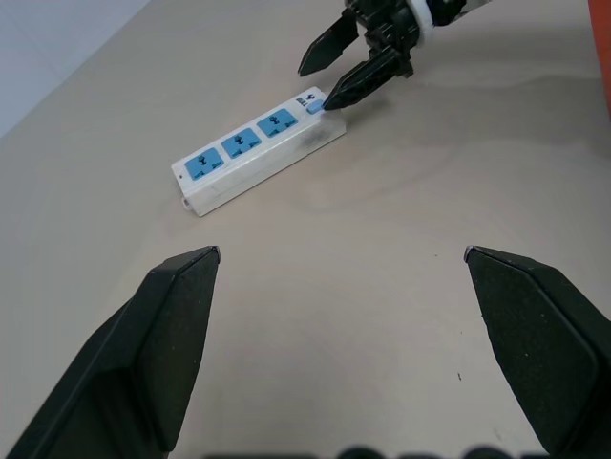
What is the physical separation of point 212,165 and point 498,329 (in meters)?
0.31

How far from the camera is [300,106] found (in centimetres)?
37.9

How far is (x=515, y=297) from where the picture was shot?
80 millimetres

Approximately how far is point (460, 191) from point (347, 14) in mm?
208

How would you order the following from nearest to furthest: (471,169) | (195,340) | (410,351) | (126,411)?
(126,411) < (195,340) < (410,351) < (471,169)

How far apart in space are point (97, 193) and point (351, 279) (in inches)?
12.35

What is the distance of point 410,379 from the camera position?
0.23 m

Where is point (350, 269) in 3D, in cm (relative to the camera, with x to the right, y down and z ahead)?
(3.5, 2.8, 28.6)

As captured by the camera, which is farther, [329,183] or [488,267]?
[329,183]

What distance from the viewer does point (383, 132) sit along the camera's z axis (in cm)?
36.6

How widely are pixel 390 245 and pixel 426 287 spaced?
4.4 centimetres

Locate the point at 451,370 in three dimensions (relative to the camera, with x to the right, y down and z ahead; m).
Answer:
(0.088, 0.084, 0.226)

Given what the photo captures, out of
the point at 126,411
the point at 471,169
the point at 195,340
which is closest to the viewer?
the point at 126,411

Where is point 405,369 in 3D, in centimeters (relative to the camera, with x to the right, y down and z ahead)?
(6.2, 8.6, 23.3)

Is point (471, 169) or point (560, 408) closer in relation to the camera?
point (560, 408)

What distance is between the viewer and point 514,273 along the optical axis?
79 millimetres

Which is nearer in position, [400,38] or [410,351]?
[410,351]

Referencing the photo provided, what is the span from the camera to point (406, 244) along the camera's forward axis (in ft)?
0.94

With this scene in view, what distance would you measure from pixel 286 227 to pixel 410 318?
130 millimetres

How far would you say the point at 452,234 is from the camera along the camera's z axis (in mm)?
281

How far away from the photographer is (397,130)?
362 mm

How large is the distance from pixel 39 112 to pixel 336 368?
24.67 inches

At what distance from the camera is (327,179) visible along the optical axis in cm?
34.8
